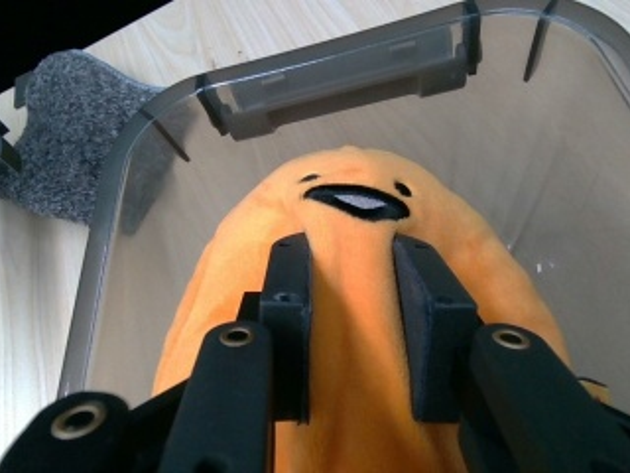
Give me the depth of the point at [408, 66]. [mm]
The camera is 150mm from the point at [408, 66].
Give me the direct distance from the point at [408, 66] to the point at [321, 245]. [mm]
Straight line: 87mm.
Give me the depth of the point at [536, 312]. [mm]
That's 96mm.
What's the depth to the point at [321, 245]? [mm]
It's about 98mm away.
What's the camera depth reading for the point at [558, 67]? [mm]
Somewhere near 135mm.
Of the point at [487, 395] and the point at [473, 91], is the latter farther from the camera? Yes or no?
yes
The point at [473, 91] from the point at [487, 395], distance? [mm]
About 127mm.
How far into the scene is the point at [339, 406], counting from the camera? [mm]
Somewhere near 81mm.
